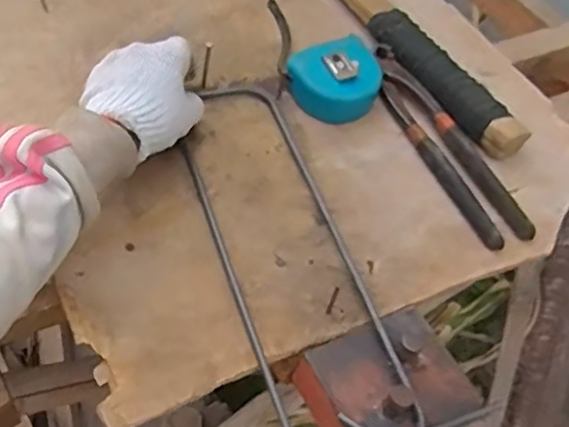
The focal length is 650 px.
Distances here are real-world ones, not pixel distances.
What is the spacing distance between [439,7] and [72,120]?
0.459 meters

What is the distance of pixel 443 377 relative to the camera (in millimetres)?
503

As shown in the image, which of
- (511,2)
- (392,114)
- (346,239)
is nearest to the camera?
(346,239)

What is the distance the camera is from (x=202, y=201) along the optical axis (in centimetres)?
55.1

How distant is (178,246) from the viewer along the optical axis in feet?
1.713

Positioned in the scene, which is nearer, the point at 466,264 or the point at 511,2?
the point at 466,264

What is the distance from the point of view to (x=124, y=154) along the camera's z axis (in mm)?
473

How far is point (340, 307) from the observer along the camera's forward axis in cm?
52.0

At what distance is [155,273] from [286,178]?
0.150 m

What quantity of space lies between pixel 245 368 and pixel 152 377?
0.224 feet

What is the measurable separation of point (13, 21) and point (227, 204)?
1.007 feet

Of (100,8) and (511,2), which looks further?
(511,2)

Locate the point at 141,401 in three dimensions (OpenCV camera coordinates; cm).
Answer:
(-10.1, 13.2, 44.5)

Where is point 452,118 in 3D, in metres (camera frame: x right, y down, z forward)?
(0.147, -0.086, 0.638)

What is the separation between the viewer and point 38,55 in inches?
23.93

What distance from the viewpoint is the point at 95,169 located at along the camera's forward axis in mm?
450

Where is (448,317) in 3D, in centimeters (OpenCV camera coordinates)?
(25.2, 16.8, 112.6)

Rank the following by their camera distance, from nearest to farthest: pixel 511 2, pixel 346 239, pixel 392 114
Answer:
1. pixel 346 239
2. pixel 392 114
3. pixel 511 2

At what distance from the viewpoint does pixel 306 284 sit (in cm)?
52.8

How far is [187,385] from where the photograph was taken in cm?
45.8

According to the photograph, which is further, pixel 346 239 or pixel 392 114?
pixel 392 114

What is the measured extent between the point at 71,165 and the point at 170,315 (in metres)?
0.137

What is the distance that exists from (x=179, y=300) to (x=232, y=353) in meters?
0.056
